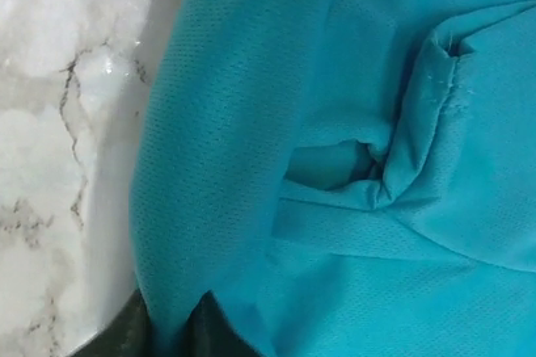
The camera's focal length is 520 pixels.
L/R offset to the t-shirt at (429, 179) from the tips? Give it in m. Just the number. Positive means right.
Answer: 0.08
Along the approach direction, how far must the gripper still advance to reach the t-shirt at (429, 179)? Give it in m. Just the number.
Answer: 0.04
